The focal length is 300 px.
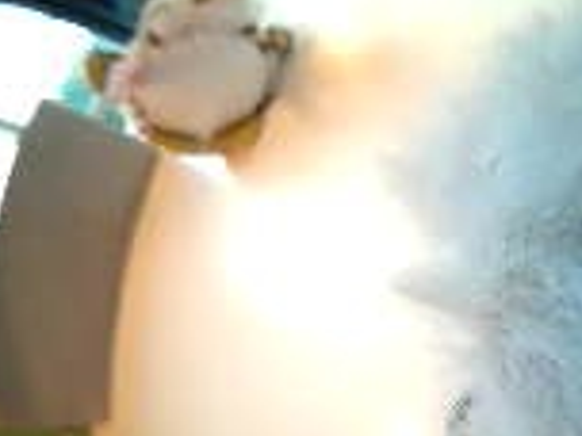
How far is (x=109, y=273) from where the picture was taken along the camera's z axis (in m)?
0.29

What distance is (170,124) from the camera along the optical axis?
14.1cm

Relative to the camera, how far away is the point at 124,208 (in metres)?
0.31

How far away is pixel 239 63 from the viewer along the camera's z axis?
0.439ft

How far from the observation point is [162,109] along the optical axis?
0.13 metres
